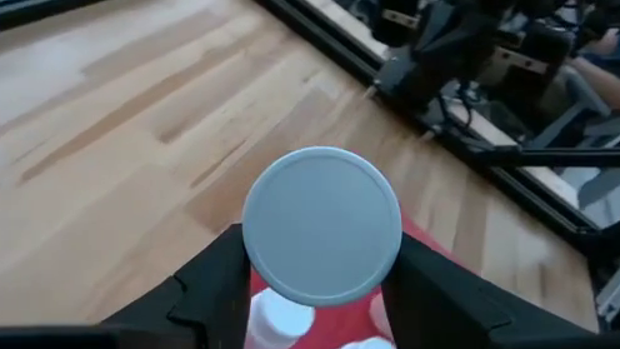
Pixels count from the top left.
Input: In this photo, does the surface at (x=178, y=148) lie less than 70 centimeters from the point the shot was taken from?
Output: Yes.
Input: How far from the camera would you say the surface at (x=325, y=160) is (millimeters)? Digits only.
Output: 99
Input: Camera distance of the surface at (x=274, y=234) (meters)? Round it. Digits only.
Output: 0.09
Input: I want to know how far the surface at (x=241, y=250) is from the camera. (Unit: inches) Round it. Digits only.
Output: 4
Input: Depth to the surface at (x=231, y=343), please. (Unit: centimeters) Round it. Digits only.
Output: 8
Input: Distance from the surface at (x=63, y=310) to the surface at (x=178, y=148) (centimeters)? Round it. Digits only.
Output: 17
